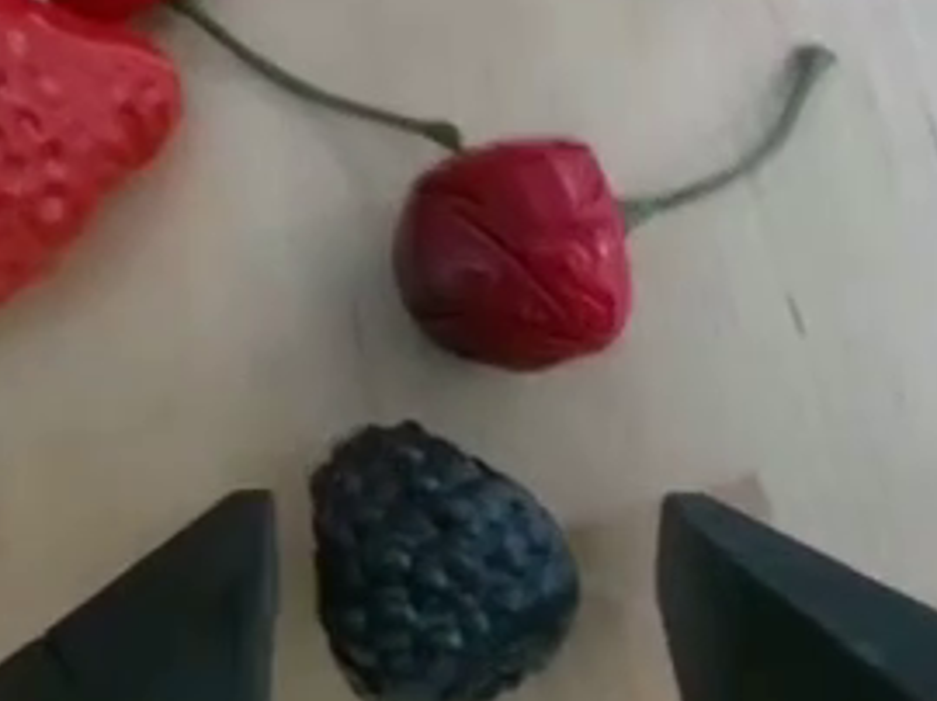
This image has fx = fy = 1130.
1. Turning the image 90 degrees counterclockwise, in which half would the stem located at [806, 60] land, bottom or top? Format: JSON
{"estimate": "top"}
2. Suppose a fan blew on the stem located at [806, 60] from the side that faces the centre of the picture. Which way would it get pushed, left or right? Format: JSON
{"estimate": "right"}
